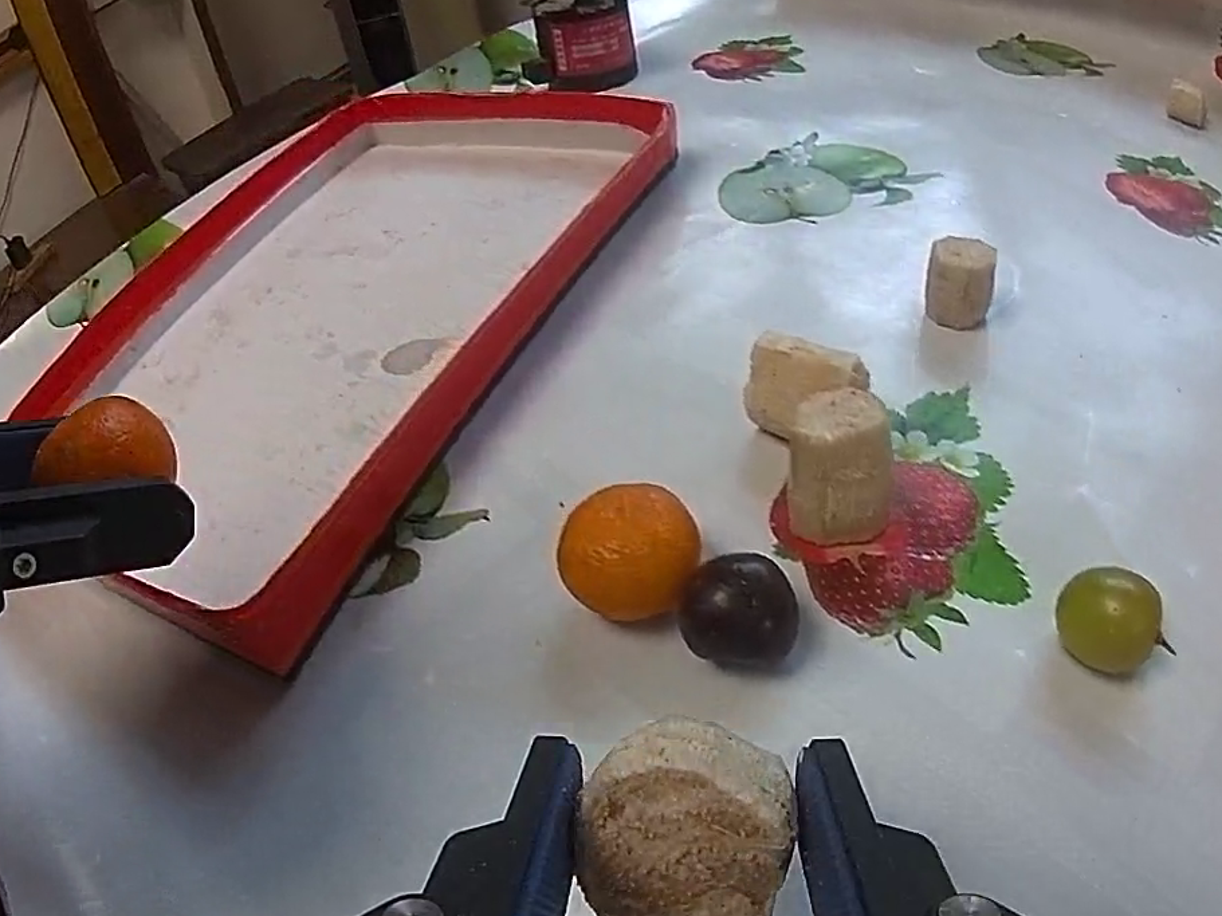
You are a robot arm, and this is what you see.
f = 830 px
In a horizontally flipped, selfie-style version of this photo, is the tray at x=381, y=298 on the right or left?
right
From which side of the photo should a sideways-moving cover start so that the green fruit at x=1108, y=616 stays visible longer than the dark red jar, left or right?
left
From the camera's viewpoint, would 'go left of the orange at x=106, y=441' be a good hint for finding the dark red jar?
no
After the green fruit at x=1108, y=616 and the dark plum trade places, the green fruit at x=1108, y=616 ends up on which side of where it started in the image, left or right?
left
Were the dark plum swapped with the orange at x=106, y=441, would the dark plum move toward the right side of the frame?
no
